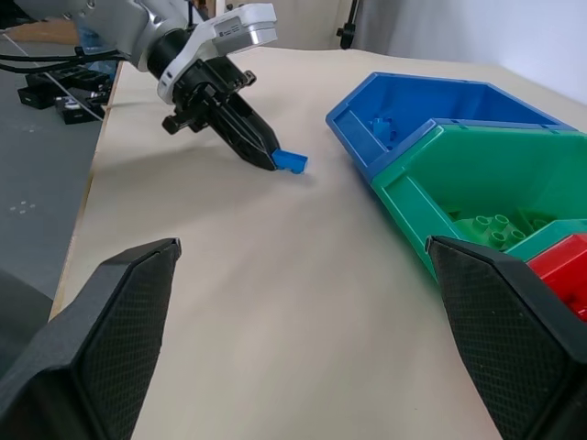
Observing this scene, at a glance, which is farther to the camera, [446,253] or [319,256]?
[319,256]

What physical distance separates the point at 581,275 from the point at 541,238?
2.3 cm

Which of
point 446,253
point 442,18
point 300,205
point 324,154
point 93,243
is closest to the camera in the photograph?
point 446,253

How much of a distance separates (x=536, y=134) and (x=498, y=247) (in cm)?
10.6

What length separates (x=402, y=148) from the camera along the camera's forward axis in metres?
0.27

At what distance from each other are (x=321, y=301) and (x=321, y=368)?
42mm

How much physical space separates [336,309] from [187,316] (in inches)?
3.23

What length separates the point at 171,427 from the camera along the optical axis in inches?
5.75

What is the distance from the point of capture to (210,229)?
0.813 feet

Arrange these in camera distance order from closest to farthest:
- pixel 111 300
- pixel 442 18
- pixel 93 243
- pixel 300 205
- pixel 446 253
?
pixel 111 300
pixel 446 253
pixel 93 243
pixel 300 205
pixel 442 18

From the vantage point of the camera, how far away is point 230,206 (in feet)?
0.88

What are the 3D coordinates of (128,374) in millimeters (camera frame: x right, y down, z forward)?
(-30, 30, 68)

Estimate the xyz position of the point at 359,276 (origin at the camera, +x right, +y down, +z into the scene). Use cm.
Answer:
(4.5, 3.7, 22.9)

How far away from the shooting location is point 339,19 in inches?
45.87

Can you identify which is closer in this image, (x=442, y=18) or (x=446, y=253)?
(x=446, y=253)

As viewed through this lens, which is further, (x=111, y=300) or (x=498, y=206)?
(x=498, y=206)

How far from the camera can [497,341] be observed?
0.07 m

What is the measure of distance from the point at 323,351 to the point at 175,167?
0.636ft

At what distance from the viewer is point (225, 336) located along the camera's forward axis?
18.3 centimetres

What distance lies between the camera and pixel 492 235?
224 millimetres

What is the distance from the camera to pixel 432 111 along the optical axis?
0.37 metres

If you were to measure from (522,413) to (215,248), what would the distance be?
0.19 m

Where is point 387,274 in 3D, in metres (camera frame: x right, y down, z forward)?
(0.064, 0.036, 0.234)
